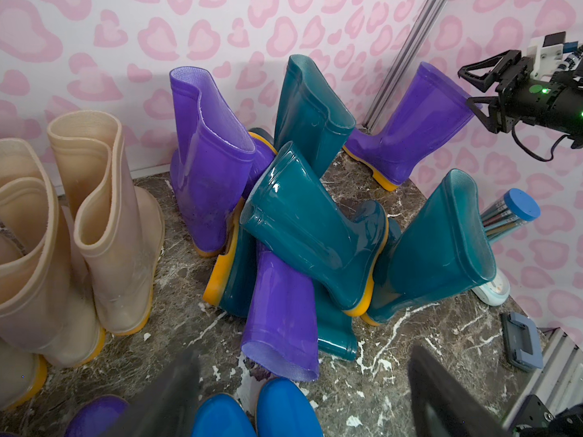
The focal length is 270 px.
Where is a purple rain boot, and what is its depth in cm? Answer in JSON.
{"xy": [213, 156], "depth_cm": 31.7}
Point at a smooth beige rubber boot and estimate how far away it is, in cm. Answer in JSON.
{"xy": [117, 212], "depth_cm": 21.9}
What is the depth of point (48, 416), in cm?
33.0
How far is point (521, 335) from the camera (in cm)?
59.1
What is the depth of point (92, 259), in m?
0.204
